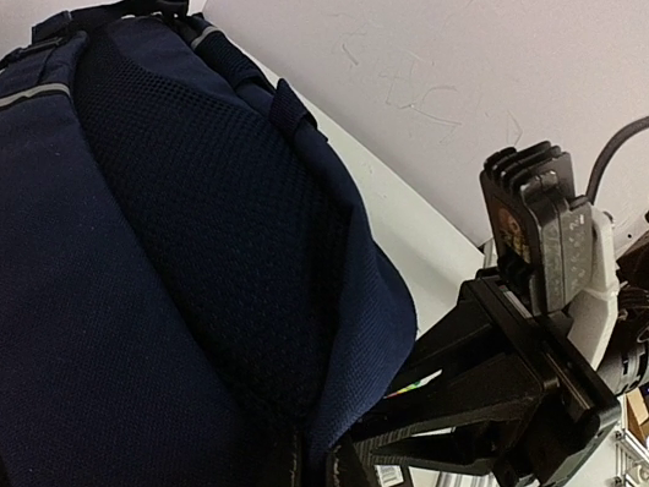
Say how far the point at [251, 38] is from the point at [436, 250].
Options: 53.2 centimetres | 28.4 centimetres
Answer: 53.2 centimetres
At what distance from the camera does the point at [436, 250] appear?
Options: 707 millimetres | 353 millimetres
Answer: 707 millimetres
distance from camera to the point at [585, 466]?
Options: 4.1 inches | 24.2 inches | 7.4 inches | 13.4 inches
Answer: 24.2 inches
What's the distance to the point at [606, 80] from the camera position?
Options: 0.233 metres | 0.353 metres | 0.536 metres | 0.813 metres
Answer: 0.536 metres
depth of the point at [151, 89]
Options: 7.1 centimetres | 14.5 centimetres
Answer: 14.5 centimetres
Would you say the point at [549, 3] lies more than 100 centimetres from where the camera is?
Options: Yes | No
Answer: No
